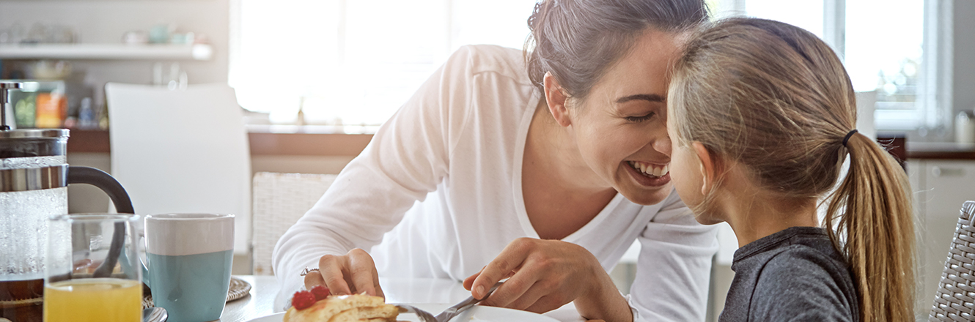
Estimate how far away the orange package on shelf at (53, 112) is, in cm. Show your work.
Edges: (51, 92), (51, 128)
Actual size ≈ 21.5 cm
Apparent size = 128 − 92 = 36 px
Focal length ≈ 680 px
Distance = focal length × actual size ÷ apparent size = 680 × 21.5 ÷ 36 = 406.1 cm
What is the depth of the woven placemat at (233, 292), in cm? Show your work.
Edges: (145, 308), (251, 284)
Actual size ≈ 13.3 cm
Apparent size = √((251 − 145)² + (308 − 284)²) = 109 px
Distance = focal length × actual size ÷ apparent size = 680 × 13.3 ÷ 109 = 83.0 cm
